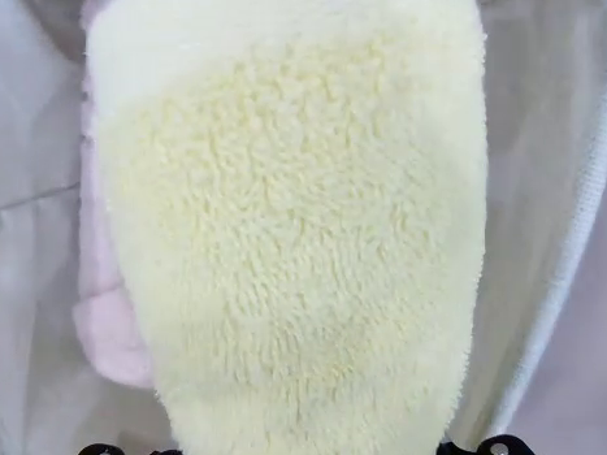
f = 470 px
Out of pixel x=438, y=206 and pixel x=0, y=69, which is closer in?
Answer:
Pixel x=438, y=206.
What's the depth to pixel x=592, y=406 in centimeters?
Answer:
28.6 centimetres.
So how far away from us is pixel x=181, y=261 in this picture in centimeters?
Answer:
8.1 centimetres.
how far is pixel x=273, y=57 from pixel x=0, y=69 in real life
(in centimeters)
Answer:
15.8 centimetres.
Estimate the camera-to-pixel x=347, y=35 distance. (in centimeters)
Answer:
7.0 centimetres.
